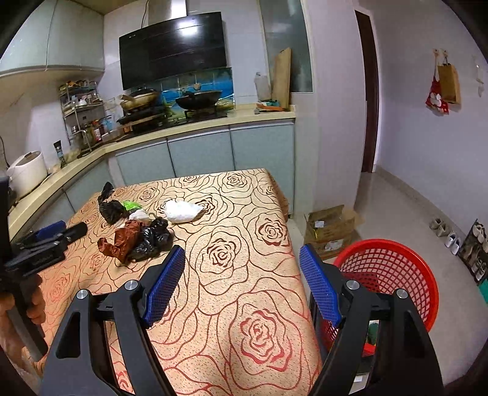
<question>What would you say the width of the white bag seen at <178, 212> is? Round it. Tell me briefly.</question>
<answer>The white bag seen at <178, 212>: about 4 centimetres.</answer>
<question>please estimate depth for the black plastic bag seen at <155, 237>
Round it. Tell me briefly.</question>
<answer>30 centimetres or so.</answer>
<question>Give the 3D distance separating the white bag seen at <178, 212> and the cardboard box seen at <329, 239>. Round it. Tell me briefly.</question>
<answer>Looks like 86 centimetres.</answer>
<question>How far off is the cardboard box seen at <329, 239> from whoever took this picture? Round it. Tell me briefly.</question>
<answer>It's 94 centimetres away.</answer>
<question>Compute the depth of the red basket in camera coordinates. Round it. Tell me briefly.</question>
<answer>Around 26 centimetres.</answer>
